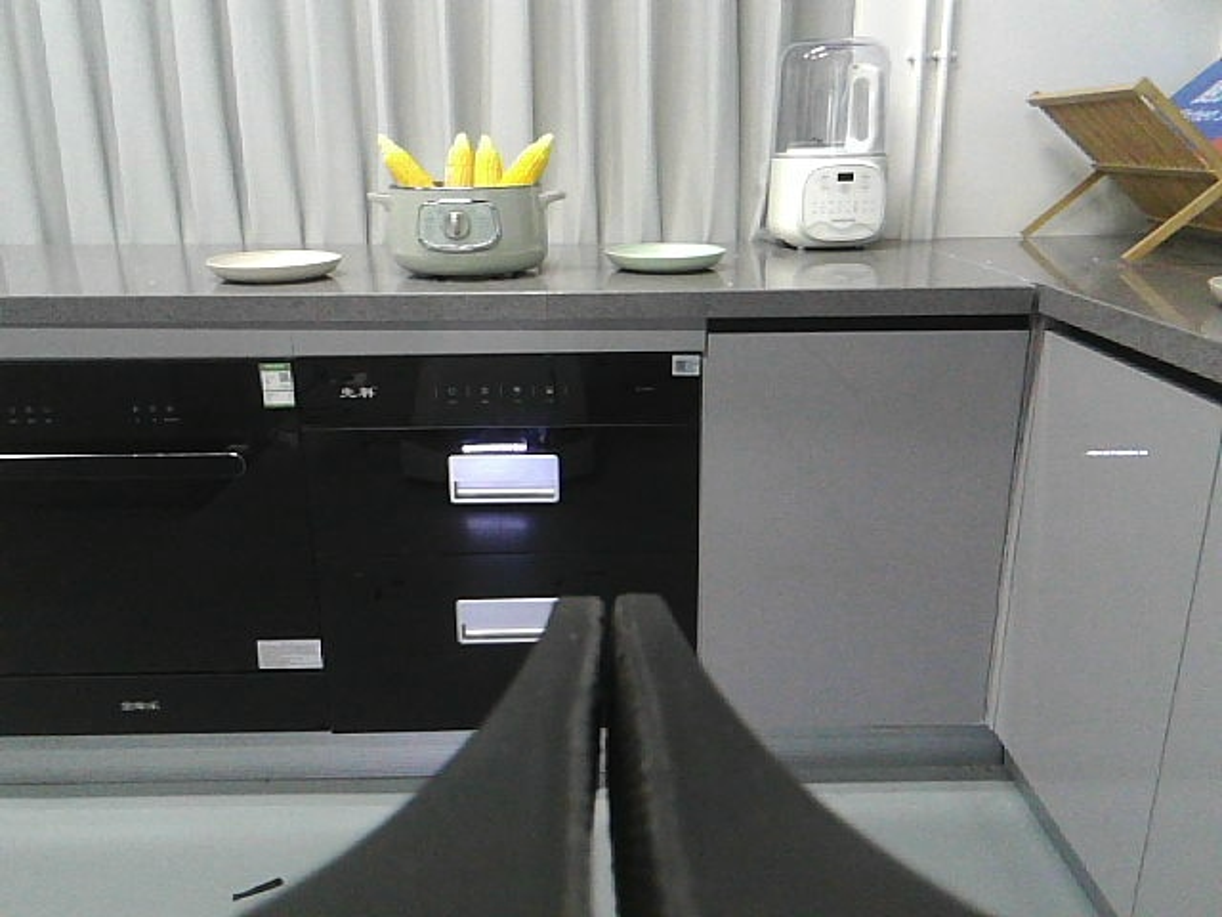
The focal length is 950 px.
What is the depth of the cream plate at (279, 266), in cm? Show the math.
Real span ≈ 18.0 cm
Edge pixels: (209, 269), (338, 264)
Span in pixels = √((338 - 209)² + (269 - 264)²) = 129 px
Depth = focal length · real span / span in pixels = 950 · 18.0 / 129 = 132.6 cm
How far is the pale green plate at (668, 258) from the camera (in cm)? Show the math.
Real span ≈ 17.8 cm
Edge pixels: (608, 258), (722, 258)
Span in pixels = 722 - 608 = 114 px
Depth = focal length · real span / span in pixels = 950 · 17.8 / 114 = 148.3 cm
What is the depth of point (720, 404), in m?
1.355
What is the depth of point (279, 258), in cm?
149.7
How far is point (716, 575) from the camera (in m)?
1.441
